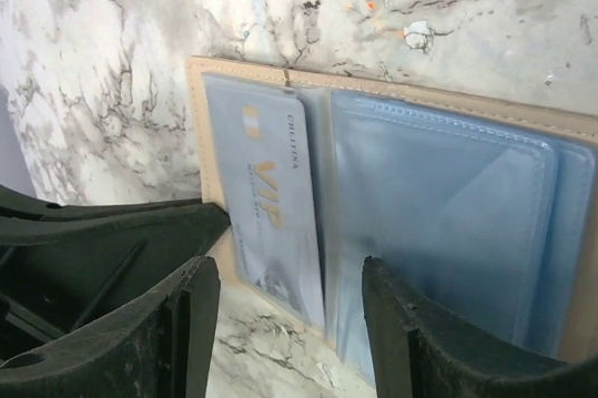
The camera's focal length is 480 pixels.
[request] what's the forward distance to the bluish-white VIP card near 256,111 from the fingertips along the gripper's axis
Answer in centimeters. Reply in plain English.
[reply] The forward distance from the fingertips along the gripper's axis to the bluish-white VIP card near 256,111 is 4.9 cm.
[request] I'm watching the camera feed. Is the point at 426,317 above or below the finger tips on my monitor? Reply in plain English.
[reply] The point at 426,317 appears below the finger tips in the picture.
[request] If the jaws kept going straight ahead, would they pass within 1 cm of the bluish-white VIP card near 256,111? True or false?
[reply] false
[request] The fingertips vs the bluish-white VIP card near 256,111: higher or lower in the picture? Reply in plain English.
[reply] In the picture, the fingertips appear lower than the bluish-white VIP card near 256,111.
